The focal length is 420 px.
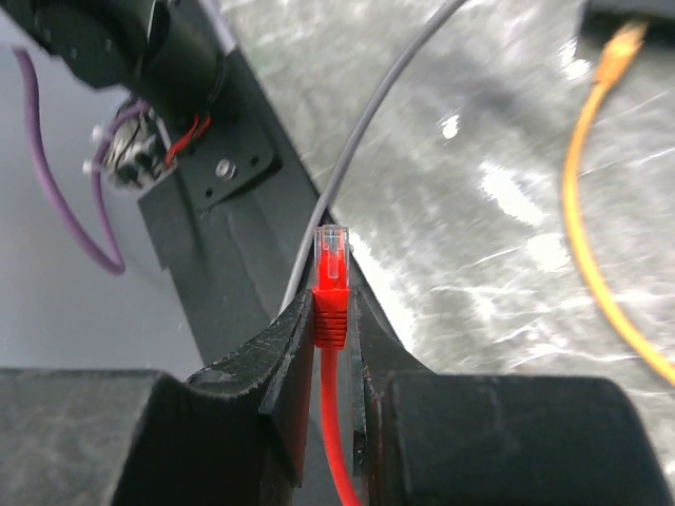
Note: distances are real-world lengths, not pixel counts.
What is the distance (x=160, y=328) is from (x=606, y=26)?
331 millimetres

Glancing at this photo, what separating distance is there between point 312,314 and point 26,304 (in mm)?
334

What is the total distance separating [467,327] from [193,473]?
0.652 ft

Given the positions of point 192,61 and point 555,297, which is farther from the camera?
point 192,61

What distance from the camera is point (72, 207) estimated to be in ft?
1.15

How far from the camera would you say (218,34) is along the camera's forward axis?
335mm

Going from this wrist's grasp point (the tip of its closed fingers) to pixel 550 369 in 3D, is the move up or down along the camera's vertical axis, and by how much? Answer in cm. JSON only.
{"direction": "down", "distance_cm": 4.1}

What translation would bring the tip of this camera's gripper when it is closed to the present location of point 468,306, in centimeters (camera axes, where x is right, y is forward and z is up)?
(7.2, 7.7, -1.2)

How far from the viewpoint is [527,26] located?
249 mm

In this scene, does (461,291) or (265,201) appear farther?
(265,201)

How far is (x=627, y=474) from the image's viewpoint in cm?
2.9

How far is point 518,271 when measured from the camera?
221 mm

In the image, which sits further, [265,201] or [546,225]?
[265,201]

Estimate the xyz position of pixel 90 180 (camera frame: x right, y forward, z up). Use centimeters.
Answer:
(-21.6, 34.9, 5.9)

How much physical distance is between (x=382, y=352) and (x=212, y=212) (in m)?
0.23

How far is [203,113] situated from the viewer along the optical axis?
0.993 feet

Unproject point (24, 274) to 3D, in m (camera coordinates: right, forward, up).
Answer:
(-0.275, 0.353, -0.020)

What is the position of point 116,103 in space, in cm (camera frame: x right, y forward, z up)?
(-20.0, 36.1, 12.9)

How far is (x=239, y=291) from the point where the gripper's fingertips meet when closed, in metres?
0.14

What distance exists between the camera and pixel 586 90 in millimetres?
229

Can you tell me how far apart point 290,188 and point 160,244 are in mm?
107

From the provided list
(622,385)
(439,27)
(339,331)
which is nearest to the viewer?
(339,331)

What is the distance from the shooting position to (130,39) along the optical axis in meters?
0.22

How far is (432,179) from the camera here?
9.78 inches

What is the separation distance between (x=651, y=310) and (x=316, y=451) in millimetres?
185

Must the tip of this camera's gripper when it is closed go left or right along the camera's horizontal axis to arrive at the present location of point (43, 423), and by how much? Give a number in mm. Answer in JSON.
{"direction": "left", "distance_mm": 18}

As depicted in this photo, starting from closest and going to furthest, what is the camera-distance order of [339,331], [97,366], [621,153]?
[339,331] → [621,153] → [97,366]
